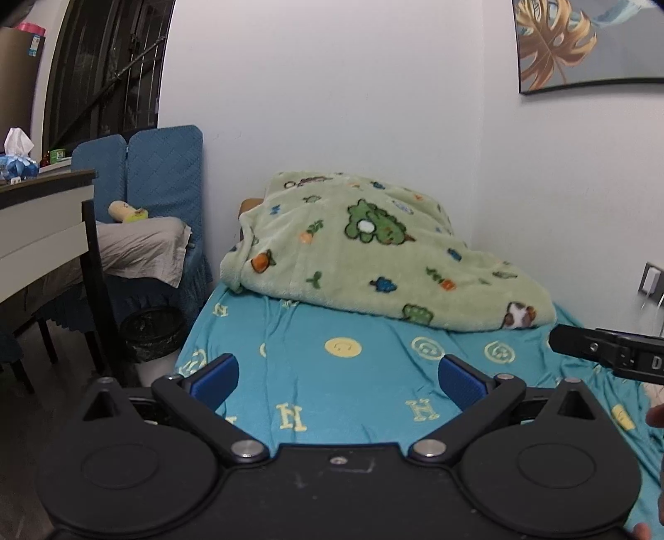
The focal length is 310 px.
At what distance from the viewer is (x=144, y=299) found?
846mm

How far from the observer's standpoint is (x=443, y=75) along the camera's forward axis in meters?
1.08

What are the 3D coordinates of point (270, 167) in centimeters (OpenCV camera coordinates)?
(-28.0, -47.1, 115.8)

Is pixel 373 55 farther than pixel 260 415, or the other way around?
pixel 373 55

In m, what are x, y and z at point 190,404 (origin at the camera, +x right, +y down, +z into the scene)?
(-0.042, 0.034, 0.075)

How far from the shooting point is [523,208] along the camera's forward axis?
3.284 feet

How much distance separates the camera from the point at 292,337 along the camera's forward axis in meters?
0.58

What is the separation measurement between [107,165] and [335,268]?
1.06 m

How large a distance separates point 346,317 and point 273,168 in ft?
2.57

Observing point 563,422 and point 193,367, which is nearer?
point 563,422

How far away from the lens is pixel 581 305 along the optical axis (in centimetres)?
73.0

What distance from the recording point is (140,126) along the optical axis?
1054mm

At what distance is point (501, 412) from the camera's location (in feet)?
0.23

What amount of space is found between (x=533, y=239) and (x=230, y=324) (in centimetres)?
102.6

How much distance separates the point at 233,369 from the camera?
0.13 meters

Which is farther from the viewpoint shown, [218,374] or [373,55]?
[373,55]

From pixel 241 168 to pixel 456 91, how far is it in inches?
39.52

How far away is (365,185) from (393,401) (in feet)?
2.48

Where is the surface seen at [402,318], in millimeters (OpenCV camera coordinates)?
(136, 74, 661)

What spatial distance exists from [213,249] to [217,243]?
1.27 inches

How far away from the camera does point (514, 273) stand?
2.614ft

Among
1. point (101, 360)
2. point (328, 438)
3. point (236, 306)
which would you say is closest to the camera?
point (328, 438)

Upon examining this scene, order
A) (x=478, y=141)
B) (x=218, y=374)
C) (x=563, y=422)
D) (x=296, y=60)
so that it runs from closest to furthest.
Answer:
(x=563, y=422) → (x=218, y=374) → (x=296, y=60) → (x=478, y=141)
